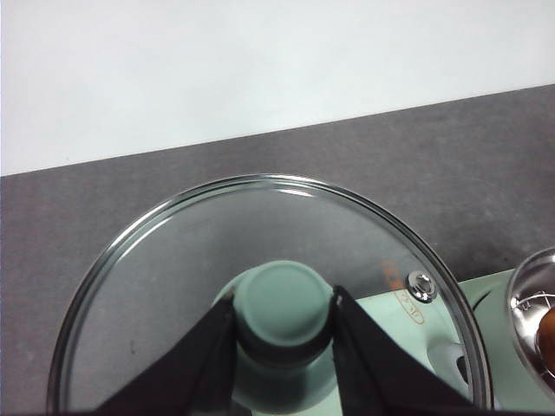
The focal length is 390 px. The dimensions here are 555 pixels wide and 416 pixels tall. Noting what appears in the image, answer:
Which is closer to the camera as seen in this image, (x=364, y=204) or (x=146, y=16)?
(x=364, y=204)

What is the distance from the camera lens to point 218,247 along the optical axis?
0.179 meters

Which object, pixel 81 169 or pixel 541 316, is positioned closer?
pixel 541 316

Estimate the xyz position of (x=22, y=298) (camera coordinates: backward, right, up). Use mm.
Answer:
(-453, -299, -103)

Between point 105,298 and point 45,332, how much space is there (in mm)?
351

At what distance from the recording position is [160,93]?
506 millimetres

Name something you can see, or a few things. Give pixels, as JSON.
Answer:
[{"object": "glass lid", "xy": [260, 295]}]

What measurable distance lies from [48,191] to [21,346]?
20.8 centimetres

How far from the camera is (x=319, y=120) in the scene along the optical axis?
0.623 m

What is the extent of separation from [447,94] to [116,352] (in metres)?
0.646

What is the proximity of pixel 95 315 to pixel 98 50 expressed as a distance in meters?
0.385

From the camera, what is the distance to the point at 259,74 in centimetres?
52.2

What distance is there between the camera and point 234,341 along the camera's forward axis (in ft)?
0.362

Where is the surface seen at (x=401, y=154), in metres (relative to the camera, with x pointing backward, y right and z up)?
(-0.588, 0.175, 0.080)

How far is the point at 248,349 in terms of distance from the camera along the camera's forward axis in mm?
108

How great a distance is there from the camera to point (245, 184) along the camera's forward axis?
181 mm

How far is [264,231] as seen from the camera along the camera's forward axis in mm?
184

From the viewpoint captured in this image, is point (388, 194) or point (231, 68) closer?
point (231, 68)
